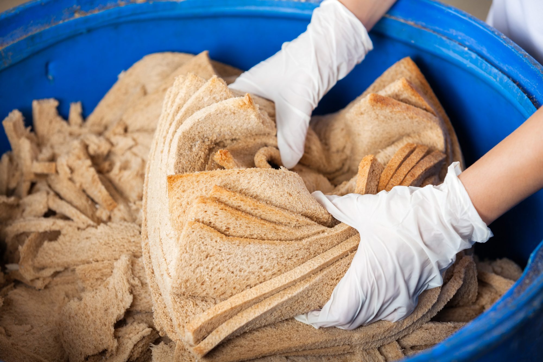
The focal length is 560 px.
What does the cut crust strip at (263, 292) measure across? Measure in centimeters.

1.2 cm

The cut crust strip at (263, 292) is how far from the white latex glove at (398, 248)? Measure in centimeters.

12.4 cm

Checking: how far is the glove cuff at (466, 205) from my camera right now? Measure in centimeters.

47.9 cm

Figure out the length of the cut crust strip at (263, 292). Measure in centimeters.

16.2 cm

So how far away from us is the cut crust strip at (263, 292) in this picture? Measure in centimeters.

46.5 cm

